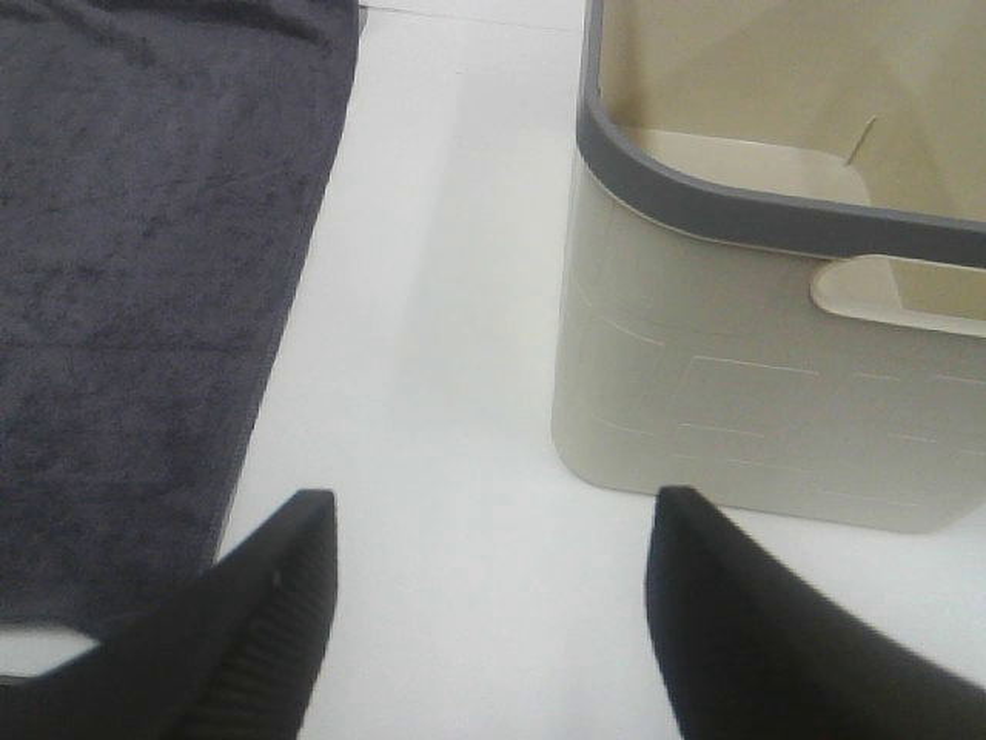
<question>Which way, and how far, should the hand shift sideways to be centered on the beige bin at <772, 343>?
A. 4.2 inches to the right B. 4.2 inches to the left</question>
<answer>A</answer>
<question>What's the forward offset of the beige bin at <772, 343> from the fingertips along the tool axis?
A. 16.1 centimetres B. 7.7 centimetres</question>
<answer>A</answer>
